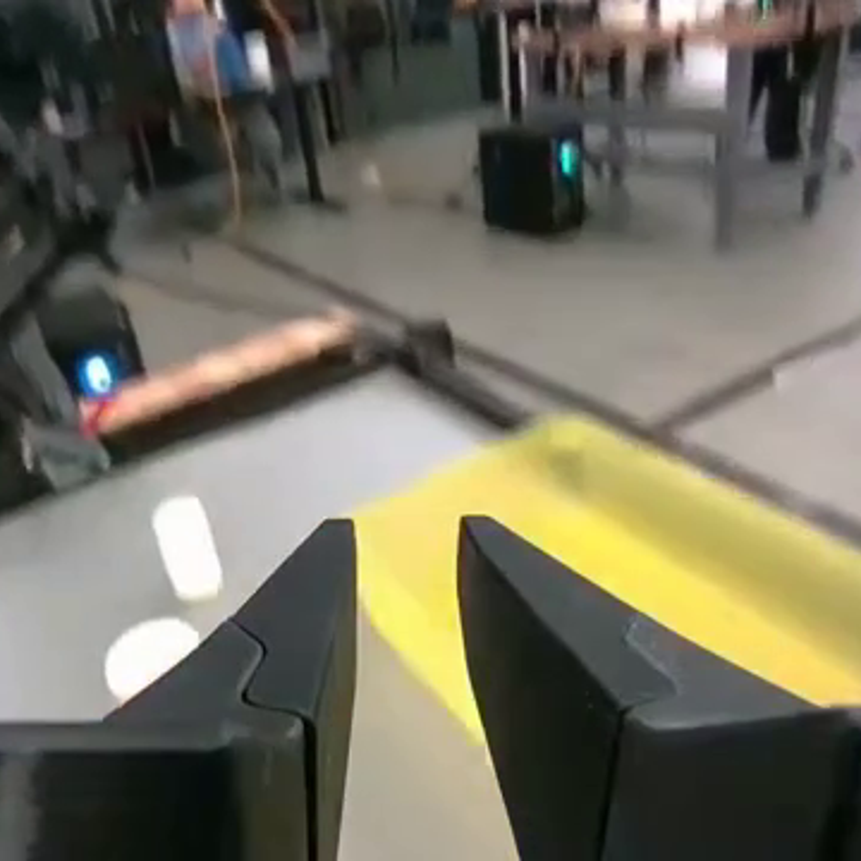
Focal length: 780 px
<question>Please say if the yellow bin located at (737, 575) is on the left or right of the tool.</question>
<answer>Right, as far as I can tell.</answer>
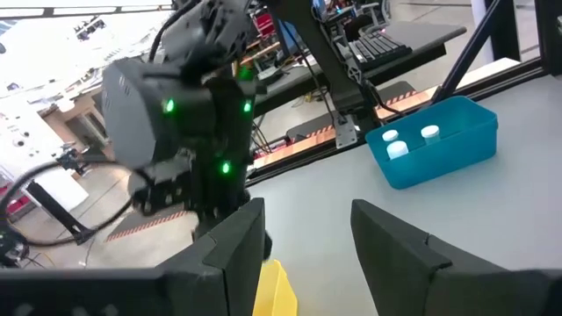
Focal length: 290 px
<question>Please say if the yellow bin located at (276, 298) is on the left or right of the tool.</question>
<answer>Left, as far as I can tell.</answer>
